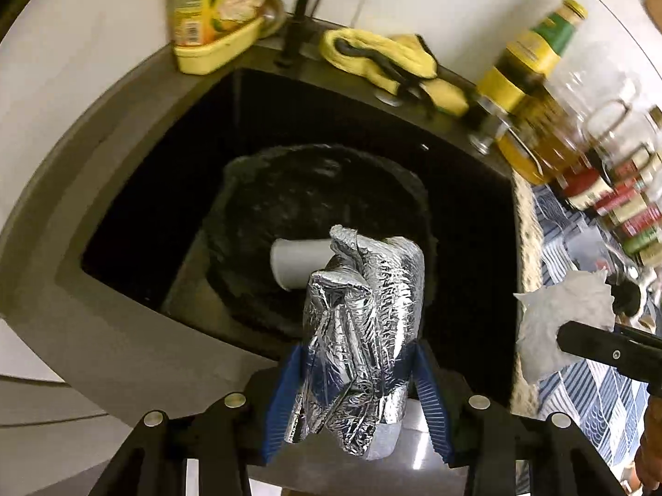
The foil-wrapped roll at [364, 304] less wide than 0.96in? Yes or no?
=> No
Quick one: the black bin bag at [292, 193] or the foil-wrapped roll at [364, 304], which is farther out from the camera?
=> The black bin bag
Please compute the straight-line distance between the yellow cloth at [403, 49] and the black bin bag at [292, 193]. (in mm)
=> Approximately 260mm
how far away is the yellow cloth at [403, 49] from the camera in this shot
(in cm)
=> Approximately 29.6cm
